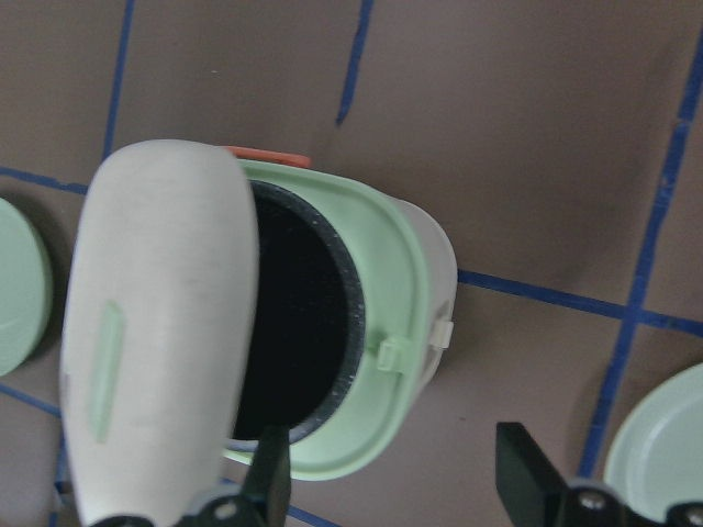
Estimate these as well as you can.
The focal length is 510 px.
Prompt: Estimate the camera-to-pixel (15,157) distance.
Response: 54.6 centimeters

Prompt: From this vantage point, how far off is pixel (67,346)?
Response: 25.4 centimeters

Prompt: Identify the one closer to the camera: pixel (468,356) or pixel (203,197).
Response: pixel (203,197)

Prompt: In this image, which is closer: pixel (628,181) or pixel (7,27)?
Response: pixel (628,181)

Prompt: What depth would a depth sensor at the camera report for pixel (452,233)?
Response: 39.1 centimeters

